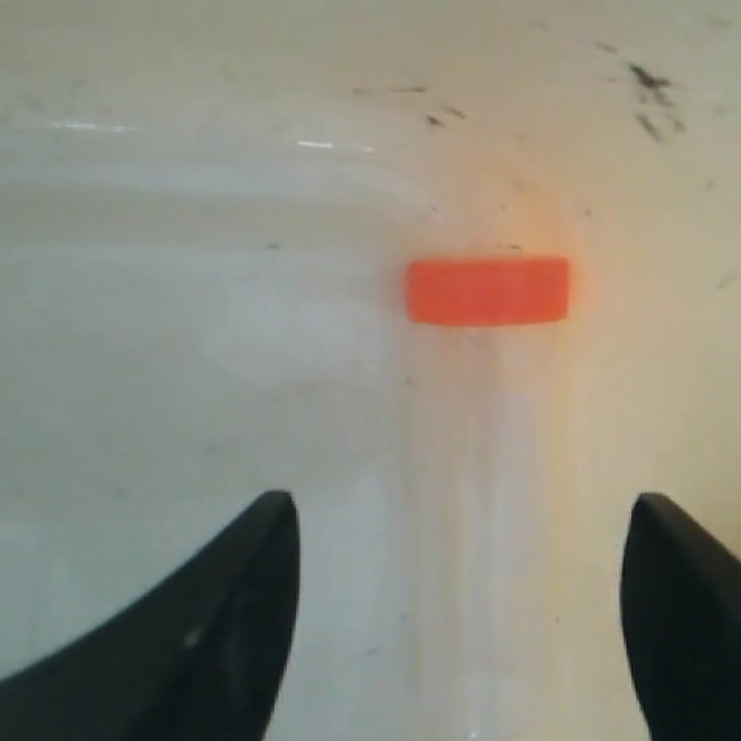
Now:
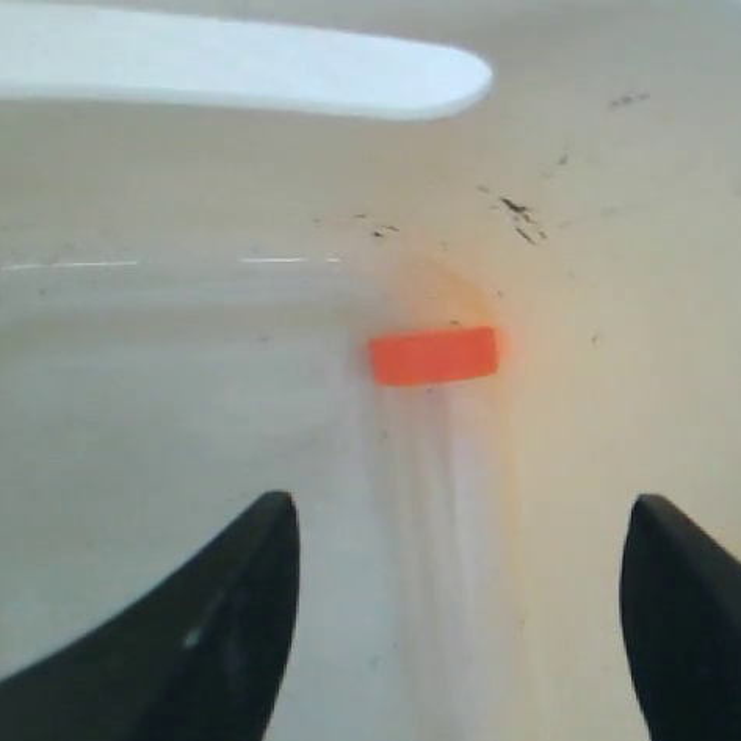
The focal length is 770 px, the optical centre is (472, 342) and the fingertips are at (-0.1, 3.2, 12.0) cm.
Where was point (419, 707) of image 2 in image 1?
[415, 707]
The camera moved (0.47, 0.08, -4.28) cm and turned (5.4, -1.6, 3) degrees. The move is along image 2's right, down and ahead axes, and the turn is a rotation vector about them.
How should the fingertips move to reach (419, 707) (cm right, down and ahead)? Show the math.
Same point in image 1: (415, 707)
Lens distortion: small
Corrected for the turn = (415, 707) rotated by (-5.4, 1.6, -3) degrees = (456, 802)
Parallax in y = 802 − 707 = 95 px
Pixels from centre = 802 − 342 = 460 px
Depth = (focal length × move down − pixels from centre × move ahead) ÷ parallax = (770 × 0.08 − 460 × (-4.28)) ÷ 95 = (61.6 − (-1968.8)) ÷ 95 = 2030.4 ÷ 95 = 21.4 cm
Right of the camera = (x − centre x) × depth ÷ focal length = (419 − 472) × 21.4 ÷ 770 = -1.5 cm
Down from the camera = (y − centre y) × depth ÷ focal length = (707 − 342) × 21.4 ÷ 770 = 10.1 cm
Offset = (right, down, depth) − fingertips = (-1.5, 10.1, 21.4) − (-0.1, 3.2, 12.0) = (-1.4, 6.9, 9.4) cm
Would the fingertips close on that exact spot? no
